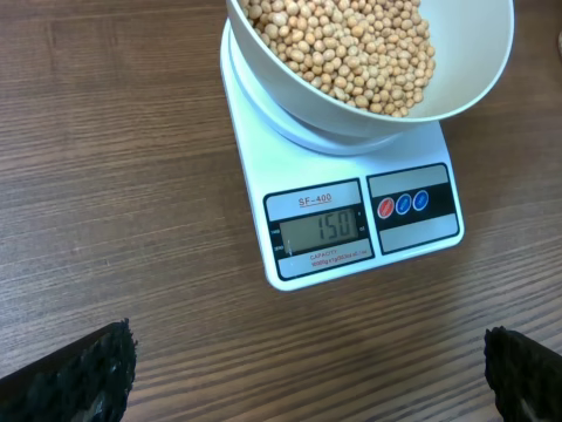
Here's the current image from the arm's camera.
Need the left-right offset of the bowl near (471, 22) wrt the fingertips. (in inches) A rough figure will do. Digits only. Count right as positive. 4
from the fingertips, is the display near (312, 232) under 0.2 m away Yes.
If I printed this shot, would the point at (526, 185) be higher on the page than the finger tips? Yes.
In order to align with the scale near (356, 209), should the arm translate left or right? right
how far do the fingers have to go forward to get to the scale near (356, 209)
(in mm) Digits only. 161
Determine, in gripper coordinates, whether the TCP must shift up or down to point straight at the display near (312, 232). down
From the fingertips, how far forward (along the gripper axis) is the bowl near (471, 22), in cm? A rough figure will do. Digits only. 20
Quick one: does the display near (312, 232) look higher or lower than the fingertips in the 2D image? Higher.
